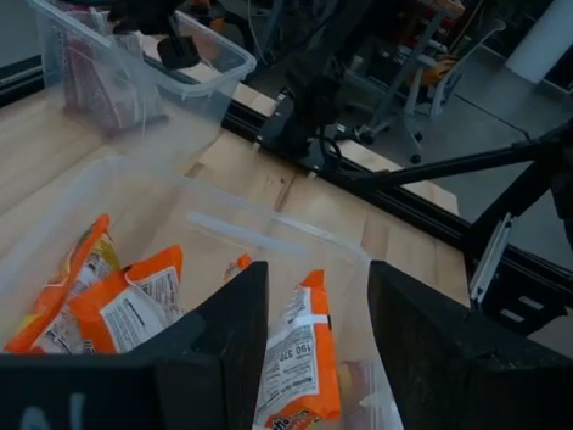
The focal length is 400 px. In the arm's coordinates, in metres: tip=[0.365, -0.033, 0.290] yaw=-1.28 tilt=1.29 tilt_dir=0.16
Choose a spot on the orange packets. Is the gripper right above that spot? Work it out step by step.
Orange packets: pixel (128, 314)
Where the gripper would land: below the image
Error right in the image ≈ -0.055 m
Error up in the image ≈ 0.101 m
Image right, in the arm's axes = (cos(yaw), sin(yaw)) = (cos(-1.28), sin(-1.28)) = (0.287, -0.958)
Image up, in the arm's axes = (-sin(yaw), cos(yaw)) = (0.958, 0.287)
Move = error right * image right + error up * image up = -0.055 * (0.287, -0.958) + 0.101 * (0.958, 0.287) = (0.081, 0.082) m
New position = tip + move = (0.365, -0.033) + (0.081, 0.082) = (0.446, 0.049) m
Length of the move = sqrt(0.081^2 + 0.082^2) = 0.115 m
Lined up (within 0.02 m)? 0.115 >= 0.02, so no
